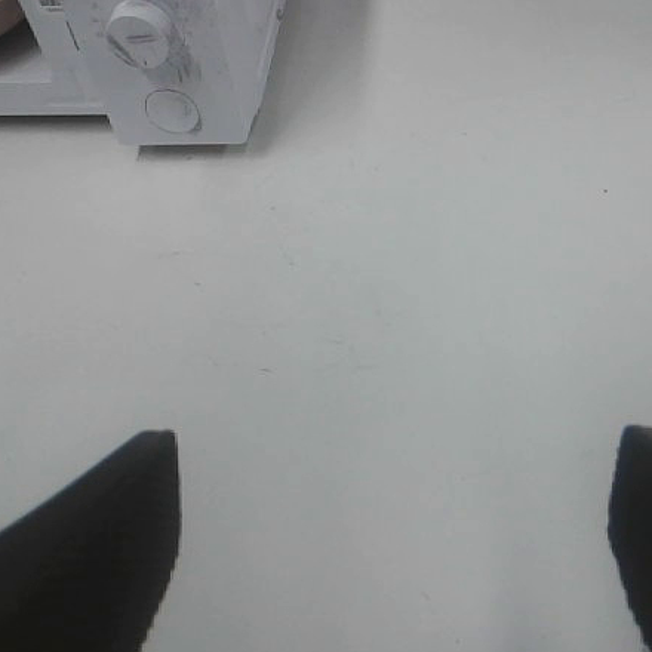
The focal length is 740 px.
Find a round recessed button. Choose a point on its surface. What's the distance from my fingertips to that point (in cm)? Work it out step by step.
Where the fingertips would meet: pixel (396, 482), depth ~ 12.0 cm
Round recessed button: pixel (169, 110), depth ~ 50.2 cm
Forward = object depth - fingertip depth = 50.2 - 12.0 = 38.2 cm
Right of the fingertips ~ -15.2 cm
Down from the fingertips ~ -15.2 cm
Distance = sqrt(forward**2 + right**2 + down**2) = sqrt(38.2**2 + (-15.2)**2 + (-15.2)**2) = 43.8 cm
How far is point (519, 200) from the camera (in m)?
0.502
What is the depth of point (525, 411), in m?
0.399
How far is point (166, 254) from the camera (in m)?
0.483
